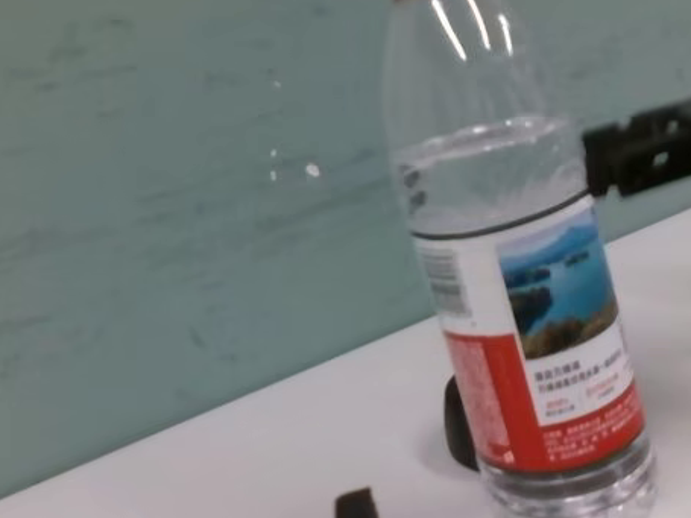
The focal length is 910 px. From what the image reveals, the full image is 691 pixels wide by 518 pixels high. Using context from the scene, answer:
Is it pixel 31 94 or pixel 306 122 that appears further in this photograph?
pixel 306 122

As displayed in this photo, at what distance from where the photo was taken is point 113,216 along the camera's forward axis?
21.58 inches

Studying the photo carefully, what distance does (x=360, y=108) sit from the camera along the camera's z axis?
60.0 centimetres

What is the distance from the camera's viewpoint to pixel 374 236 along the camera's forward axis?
24.19 inches

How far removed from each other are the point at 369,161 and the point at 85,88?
0.184 meters

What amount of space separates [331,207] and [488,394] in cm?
30.2

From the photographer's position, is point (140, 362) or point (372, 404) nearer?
point (372, 404)

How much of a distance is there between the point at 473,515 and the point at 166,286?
0.877 ft

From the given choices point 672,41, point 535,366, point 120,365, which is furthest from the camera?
point 672,41

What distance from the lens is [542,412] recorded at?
30.7 cm

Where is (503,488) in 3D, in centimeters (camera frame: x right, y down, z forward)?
(5.8, 8.4, 33.1)

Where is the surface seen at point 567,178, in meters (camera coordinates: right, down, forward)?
(0.072, -0.026, 0.298)

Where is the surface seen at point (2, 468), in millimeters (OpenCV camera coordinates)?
(-204, 125, 540)

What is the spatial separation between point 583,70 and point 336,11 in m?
0.192

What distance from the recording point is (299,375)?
59.6 cm

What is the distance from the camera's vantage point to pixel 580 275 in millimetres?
300

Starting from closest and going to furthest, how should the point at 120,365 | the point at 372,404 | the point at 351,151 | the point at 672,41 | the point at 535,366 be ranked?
1. the point at 535,366
2. the point at 372,404
3. the point at 120,365
4. the point at 351,151
5. the point at 672,41

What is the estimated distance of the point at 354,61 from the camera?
59.5cm

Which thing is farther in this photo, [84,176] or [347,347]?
[347,347]

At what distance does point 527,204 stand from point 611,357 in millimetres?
63

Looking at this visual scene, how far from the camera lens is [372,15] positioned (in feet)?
1.956

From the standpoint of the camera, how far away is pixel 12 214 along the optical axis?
527 millimetres

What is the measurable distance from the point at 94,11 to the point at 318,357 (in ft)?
0.832
